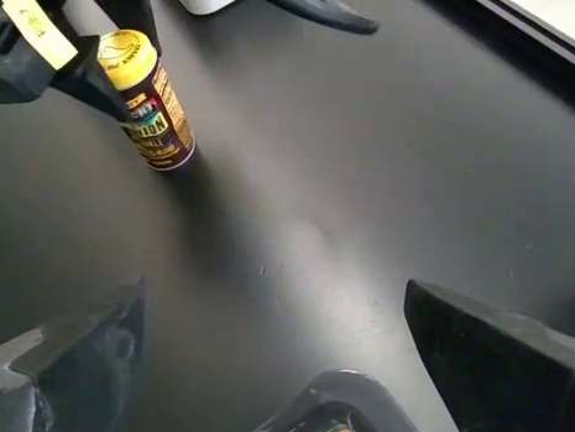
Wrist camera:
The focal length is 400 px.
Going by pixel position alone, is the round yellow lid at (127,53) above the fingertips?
yes
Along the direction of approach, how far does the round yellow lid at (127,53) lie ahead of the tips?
186mm
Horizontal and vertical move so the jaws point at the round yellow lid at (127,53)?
left 85mm and up 68mm
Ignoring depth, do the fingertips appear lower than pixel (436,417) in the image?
no
